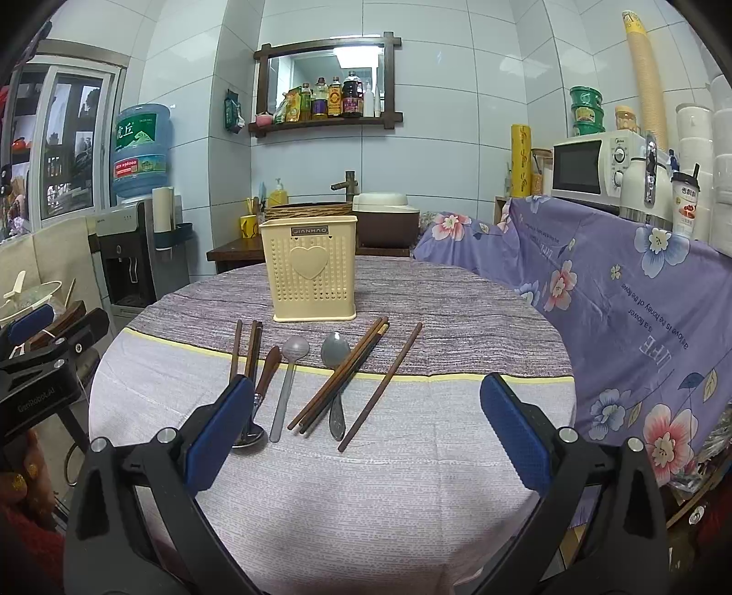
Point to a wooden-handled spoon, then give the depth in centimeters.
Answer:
(263, 380), 29.1 centimeters

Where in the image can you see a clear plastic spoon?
(287,377)

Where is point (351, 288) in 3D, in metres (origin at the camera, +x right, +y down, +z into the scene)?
(-0.022, -0.011, 0.429)

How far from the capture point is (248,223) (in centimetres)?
123.9

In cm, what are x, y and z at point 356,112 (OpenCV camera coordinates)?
(-4.4, -84.3, 109.6)

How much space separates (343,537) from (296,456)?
0.085 metres

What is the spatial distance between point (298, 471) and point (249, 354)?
0.190 meters

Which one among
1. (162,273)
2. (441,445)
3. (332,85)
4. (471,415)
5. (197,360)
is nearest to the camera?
(441,445)

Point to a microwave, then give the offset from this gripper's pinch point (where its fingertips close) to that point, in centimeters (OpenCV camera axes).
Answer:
(590, 166), offset (74.7, -46.7, 50.9)

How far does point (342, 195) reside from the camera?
1.354 meters

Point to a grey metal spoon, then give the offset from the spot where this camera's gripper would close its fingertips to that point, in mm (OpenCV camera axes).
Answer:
[335, 361], offset (-38, 41, 199)

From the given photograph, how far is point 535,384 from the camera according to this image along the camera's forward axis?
0.276m

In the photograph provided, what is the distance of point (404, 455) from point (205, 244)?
1.174 m

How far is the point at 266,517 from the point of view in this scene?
144 millimetres

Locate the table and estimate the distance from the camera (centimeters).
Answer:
(366,494), 17.0 centimeters

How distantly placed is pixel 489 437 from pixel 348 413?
13.6cm

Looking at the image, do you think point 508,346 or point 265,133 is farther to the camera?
point 265,133

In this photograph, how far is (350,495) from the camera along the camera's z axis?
6.65 inches

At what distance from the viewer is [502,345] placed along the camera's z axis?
34.8 cm

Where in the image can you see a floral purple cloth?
(617, 293)

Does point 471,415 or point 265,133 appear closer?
point 471,415

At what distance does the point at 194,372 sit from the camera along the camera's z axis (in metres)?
0.301

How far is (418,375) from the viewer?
312mm
